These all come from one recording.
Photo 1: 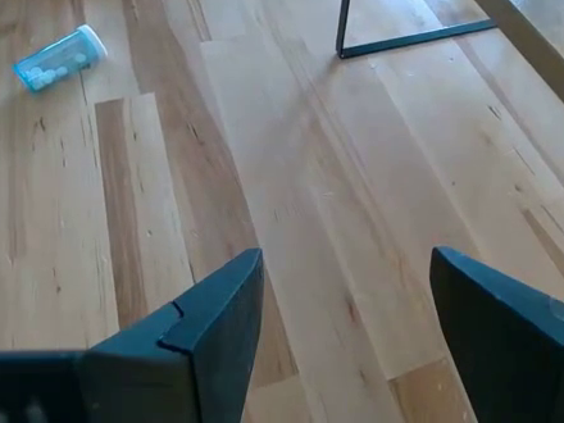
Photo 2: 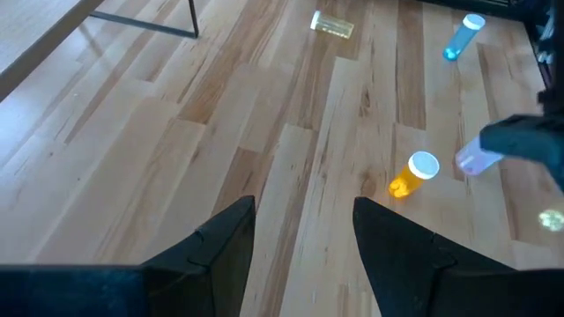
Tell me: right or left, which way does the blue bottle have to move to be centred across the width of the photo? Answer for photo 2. Left
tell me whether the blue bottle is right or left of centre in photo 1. Left
